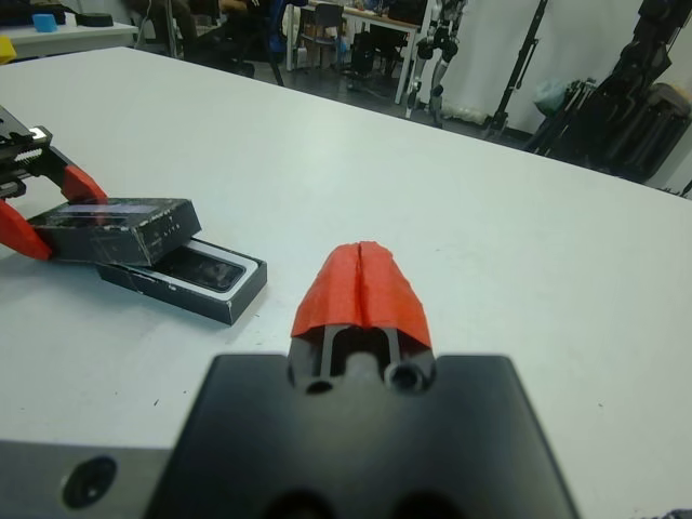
Q1. Which one is more in the foreground, the point at [242, 80] or the point at [218, 154]?
A1. the point at [218, 154]

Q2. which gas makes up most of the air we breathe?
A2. nitrogen

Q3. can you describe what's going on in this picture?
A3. a gripper with red-orange fingertips points out over a big white table. on the left, another gripper with similar red tips is at a small dark box, which sits partly on top of another one. in the background there's a cluttered room with desks, a chair and some dark equipment on stands.

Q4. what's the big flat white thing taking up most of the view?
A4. a table top

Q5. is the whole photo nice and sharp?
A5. no, it's a bit soft overall, and the dark gripper body up close is blurry.

Q6. I'd like the distance from the camera to the box located at [163, 288]. Use mm.
A6. ~210 millimetres

